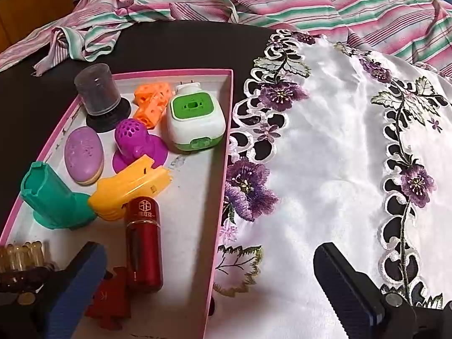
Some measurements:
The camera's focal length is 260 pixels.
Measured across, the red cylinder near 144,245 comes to 2.5 centimeters.
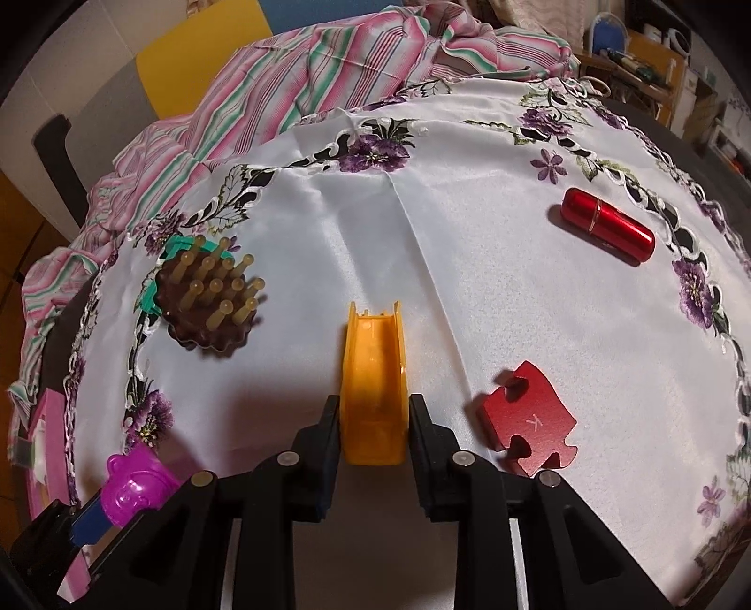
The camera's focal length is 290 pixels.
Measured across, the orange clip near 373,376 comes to 2.5 centimeters.
